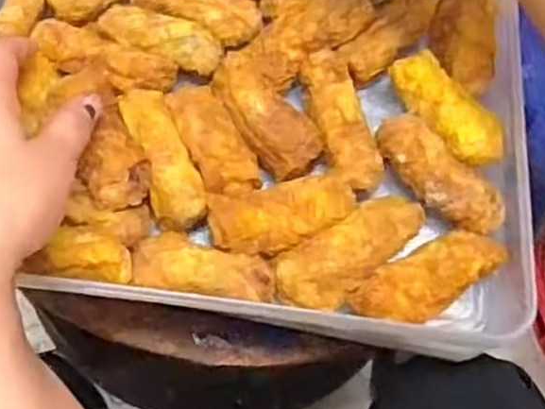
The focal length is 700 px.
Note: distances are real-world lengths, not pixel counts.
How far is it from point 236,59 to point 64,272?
14.6 cm

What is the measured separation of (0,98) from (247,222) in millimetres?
133

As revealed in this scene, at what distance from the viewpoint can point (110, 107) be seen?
361 millimetres

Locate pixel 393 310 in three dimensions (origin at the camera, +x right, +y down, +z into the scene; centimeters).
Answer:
(5.7, 4.9, 34.9)

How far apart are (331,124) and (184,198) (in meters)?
0.09

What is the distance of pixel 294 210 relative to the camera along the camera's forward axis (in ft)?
1.19

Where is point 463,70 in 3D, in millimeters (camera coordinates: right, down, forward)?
(105, -75, 391)

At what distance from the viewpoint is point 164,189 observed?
0.35 m

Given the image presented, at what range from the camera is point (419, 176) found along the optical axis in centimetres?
37.1

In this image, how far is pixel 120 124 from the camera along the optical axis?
36.0 cm

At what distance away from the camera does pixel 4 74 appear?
30.3 centimetres

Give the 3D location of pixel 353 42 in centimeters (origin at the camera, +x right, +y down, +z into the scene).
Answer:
(4.6, -9.3, 39.6)

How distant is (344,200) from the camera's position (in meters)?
0.36

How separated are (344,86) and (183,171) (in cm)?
10.1

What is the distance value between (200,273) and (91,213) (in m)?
0.06

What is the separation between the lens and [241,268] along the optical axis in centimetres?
34.9

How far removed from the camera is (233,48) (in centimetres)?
39.8

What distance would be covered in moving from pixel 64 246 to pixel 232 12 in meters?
0.16
